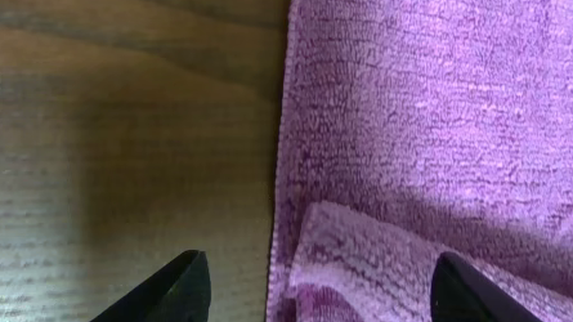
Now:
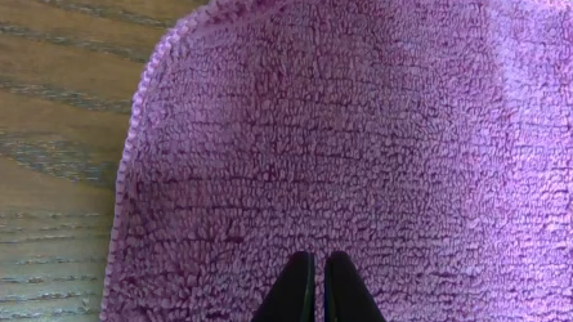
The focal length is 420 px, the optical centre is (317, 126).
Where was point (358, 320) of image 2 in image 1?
on the gripper
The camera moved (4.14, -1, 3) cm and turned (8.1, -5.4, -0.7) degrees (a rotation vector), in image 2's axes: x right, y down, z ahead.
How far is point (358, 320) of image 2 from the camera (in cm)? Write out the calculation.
Match in image 1: it moves with the camera, so can't triangulate
Estimated depth ≈ 6.3 cm
